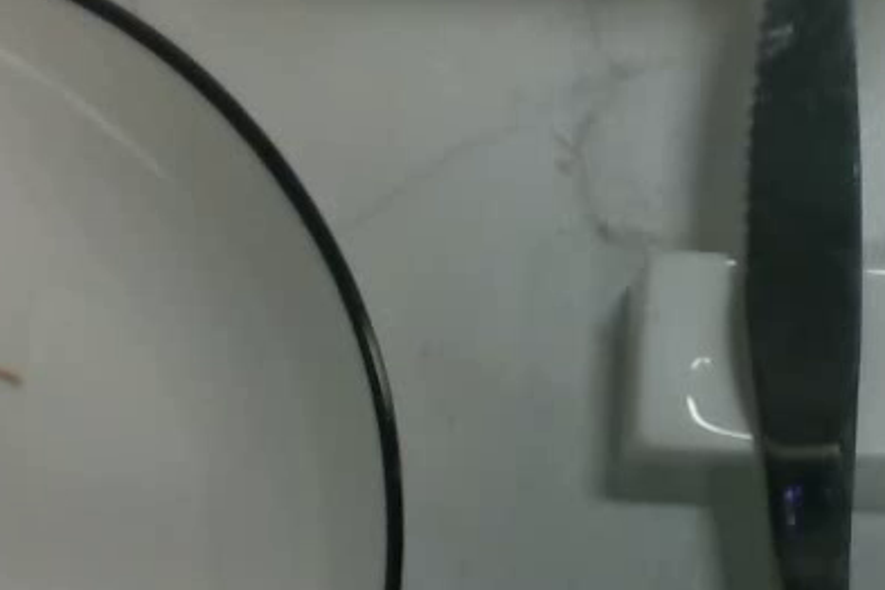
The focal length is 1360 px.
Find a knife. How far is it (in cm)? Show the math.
Position in the image: (805, 176)
Edge pixels: (760, 428), (855, 429)
Size in the image = √((855 - 760)² + (429 - 428)²) = 95 px
Actual size ≈ 1.3 cm
Distance = focal length × actual size / size in the image = 1360 × 1.3 / 95 = 18.6 cm
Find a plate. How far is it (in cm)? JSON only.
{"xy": [118, 494], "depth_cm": 20.8}
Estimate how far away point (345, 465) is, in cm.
20.2
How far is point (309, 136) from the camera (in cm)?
21.9
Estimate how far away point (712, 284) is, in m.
0.201
